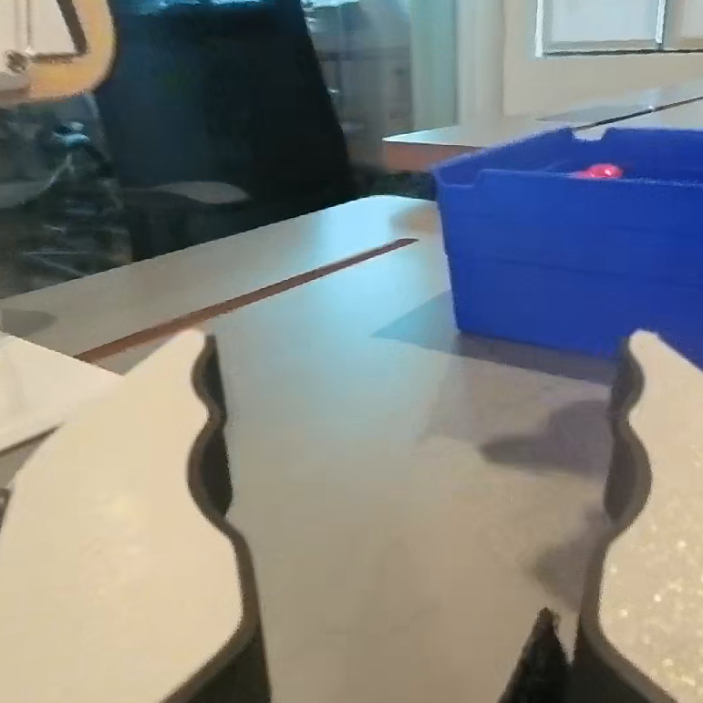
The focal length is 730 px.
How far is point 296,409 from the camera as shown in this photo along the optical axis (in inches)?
15.02

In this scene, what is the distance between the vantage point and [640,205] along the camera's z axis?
355mm

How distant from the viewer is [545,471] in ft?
1.014

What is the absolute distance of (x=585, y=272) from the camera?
1.285 feet

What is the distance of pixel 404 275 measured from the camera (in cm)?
58.6

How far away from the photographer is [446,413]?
36.5 cm
